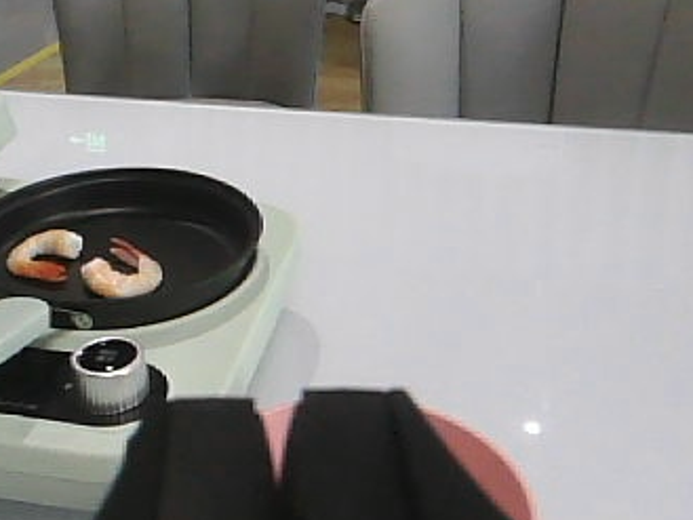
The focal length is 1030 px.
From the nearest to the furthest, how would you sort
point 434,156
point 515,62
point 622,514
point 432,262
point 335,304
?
point 622,514 < point 335,304 < point 432,262 < point 434,156 < point 515,62

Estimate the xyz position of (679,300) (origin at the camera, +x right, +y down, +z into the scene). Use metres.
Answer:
(0.204, 0.024, 0.669)

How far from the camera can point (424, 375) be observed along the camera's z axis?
1.912ft

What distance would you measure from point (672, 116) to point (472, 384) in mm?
819

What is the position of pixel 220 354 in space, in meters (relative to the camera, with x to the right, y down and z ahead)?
(-0.059, 0.045, 0.488)

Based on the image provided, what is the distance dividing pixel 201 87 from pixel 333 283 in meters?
1.30

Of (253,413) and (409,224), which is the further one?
(409,224)

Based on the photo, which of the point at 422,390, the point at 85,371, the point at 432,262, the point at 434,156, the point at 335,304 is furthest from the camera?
the point at 434,156

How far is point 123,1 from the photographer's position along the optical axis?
5.898ft

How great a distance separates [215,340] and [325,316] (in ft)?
0.48

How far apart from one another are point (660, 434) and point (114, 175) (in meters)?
0.34

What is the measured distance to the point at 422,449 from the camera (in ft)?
0.33

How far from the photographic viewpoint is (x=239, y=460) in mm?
98

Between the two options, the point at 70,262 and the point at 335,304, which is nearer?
the point at 70,262

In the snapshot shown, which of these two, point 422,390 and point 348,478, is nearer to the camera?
point 348,478

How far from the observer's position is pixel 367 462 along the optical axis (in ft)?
0.33

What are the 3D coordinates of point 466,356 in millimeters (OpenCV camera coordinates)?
(67, 54, 602)

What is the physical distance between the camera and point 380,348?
23.89 inches

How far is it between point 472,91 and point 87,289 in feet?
3.04

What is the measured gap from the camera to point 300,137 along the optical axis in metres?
0.90

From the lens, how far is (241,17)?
6.003ft

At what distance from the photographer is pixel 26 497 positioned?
17.55 inches

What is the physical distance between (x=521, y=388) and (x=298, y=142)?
15.16 inches
